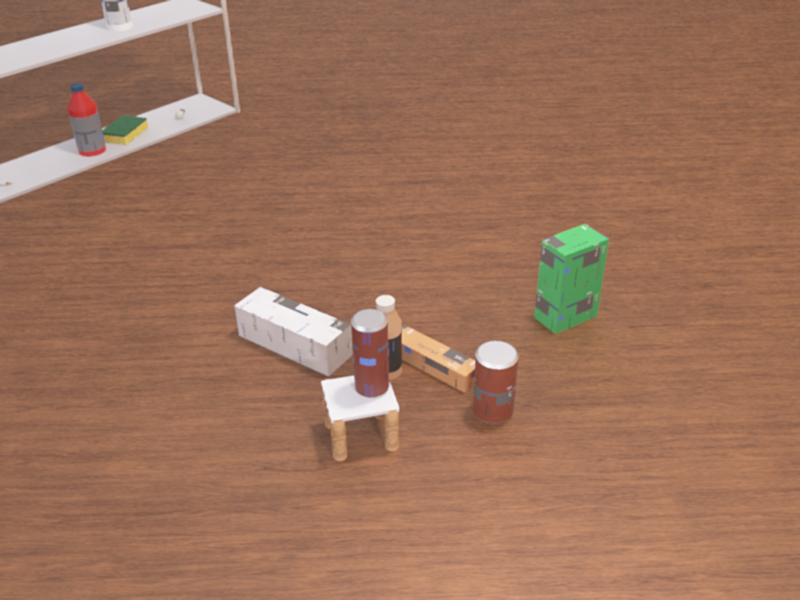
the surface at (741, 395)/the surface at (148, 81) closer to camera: the surface at (741, 395)
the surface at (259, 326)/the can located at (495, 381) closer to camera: the can located at (495, 381)
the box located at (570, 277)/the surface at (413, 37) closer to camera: the box located at (570, 277)
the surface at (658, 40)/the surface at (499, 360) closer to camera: the surface at (499, 360)
